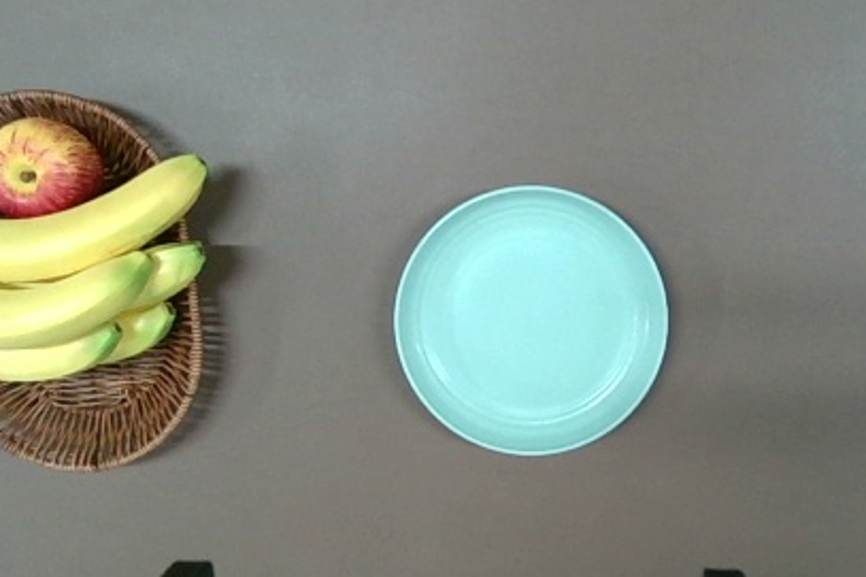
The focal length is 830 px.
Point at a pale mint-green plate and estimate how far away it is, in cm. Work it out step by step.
Position in the image: (530, 301)
Edges: (436, 225), (627, 416)
Size in the image = sqrt((627 - 436)^2 + (416 - 225)^2) = 270 px
Actual size: about 19.9 cm
Depth = focal length * actual size / size in the image = 830 * 19.9 / 270 = 61.2 cm
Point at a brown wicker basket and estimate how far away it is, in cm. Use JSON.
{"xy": [101, 418], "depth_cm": 63.7}
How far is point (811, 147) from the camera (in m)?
0.601
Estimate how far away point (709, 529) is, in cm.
64.7
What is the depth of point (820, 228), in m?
0.610
